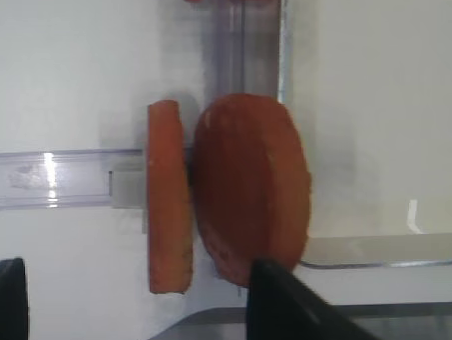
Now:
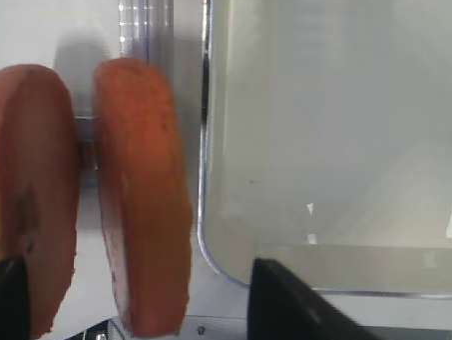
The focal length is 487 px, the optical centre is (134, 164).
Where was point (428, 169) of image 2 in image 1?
[427, 176]
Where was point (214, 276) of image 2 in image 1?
hidden
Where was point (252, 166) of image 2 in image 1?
hidden
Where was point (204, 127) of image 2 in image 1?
hidden
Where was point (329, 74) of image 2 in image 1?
[354, 111]
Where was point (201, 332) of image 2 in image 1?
out of view
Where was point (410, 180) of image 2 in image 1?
[415, 185]
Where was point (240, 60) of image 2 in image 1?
[292, 103]
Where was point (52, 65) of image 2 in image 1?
hidden
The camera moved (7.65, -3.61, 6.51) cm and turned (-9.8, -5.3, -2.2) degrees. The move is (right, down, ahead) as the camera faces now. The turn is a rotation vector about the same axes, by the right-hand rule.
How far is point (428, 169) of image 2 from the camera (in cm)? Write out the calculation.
Same point in image 1: (427, 176)
Lens distortion: small
With the camera's turn undone = (427, 176) rotated by (9.8, 5.3, 2.2) degrees = (496, 103)
Shift in x = 496 - 428 = 68 px
Pixels from centre = 496 - 134 = 362 px
Depth = (focal length * move right - pixels from centre * move ahead) / shift = (487 * 7.65 - 362 * 6.51) / 68 = (3725.55 - 2356.62) / 68 = 1368.93 / 68 = 20.1 cm
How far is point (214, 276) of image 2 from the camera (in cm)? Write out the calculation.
Same point in image 1: hidden, so can't triangulate
Estimated depth ≈ 24.1 cm
